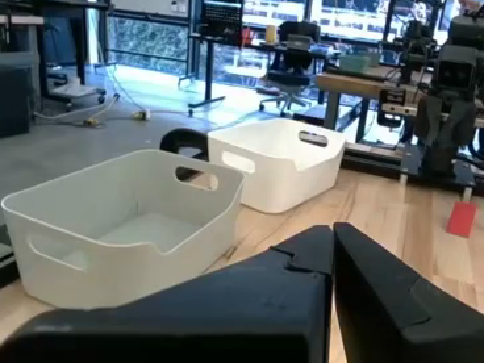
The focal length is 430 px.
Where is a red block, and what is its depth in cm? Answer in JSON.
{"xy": [460, 224], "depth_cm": 57.5}
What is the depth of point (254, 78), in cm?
453.8
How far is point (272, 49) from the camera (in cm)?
377.4
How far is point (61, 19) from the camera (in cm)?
391.5
